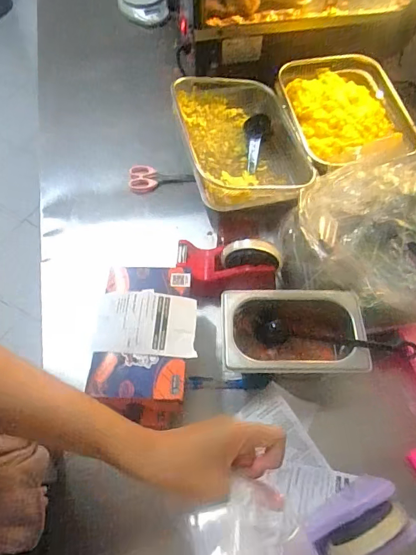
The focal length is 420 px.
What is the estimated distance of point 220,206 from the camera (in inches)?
27.15

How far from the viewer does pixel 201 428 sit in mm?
343

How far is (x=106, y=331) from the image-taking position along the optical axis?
1.605 feet

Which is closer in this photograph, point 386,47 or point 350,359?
point 350,359

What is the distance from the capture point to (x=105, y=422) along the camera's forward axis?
34.0 centimetres

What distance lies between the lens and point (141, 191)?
2.452 feet

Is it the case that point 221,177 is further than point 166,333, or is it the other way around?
point 221,177

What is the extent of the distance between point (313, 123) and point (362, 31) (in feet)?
0.68

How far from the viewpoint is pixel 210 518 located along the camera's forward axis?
0.49 m

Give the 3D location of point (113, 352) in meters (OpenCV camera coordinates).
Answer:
(-0.109, 0.087, 0.482)

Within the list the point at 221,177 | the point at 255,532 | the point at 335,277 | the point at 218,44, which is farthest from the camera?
the point at 218,44

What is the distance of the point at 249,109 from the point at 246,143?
7.3cm

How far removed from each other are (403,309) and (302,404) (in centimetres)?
17.7

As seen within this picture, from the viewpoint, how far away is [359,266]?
21.88 inches

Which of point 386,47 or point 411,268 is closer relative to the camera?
point 411,268

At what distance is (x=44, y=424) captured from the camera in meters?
0.34

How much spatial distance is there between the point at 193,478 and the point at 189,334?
19.1 centimetres

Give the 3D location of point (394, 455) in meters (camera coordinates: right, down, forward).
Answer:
(0.255, 0.243, 0.570)

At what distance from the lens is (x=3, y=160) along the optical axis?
172.4 cm

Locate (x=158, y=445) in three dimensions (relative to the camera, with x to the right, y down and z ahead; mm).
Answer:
(-40, 135, 335)

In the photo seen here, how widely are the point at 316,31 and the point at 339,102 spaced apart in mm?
141

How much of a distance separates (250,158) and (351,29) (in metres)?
0.30

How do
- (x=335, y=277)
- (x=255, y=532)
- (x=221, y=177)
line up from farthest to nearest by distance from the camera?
(x=221, y=177), (x=335, y=277), (x=255, y=532)
